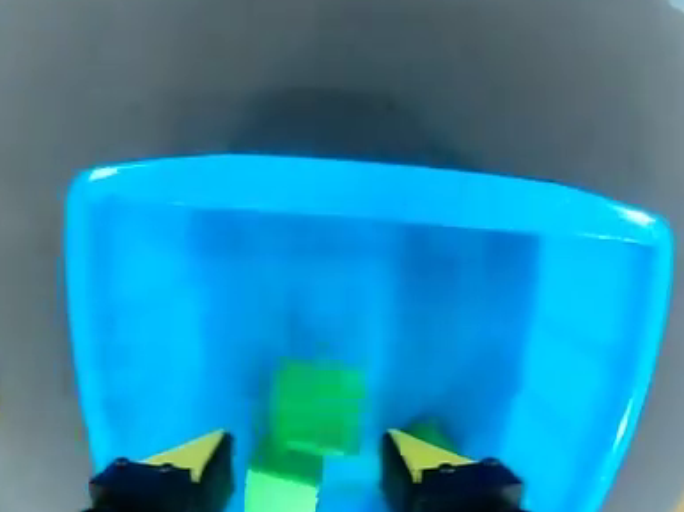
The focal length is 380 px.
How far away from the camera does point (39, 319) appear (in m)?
0.161

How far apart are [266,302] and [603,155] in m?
0.167

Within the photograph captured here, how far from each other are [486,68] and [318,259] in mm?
112

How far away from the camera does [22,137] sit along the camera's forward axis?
0.152 meters

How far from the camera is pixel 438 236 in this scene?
14.2 centimetres

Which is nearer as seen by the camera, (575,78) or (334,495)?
(575,78)

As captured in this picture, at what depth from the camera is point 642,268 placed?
78 mm

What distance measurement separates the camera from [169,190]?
8.0 centimetres

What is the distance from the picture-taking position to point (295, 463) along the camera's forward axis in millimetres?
138

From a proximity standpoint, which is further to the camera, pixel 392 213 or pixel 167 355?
pixel 167 355

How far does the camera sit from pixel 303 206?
0.259 feet

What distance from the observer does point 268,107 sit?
0.146 metres

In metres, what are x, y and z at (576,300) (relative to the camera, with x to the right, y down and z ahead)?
(0.082, 0.013, 0.112)

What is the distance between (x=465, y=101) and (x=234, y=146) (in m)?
0.098

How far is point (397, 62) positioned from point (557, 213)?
10.2 centimetres

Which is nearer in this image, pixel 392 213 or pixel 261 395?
pixel 392 213

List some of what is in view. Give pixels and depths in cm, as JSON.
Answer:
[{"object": "bin floor", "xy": [362, 268], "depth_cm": 14.5}]

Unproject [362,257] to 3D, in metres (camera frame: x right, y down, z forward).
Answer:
(0.008, 0.001, 0.145)
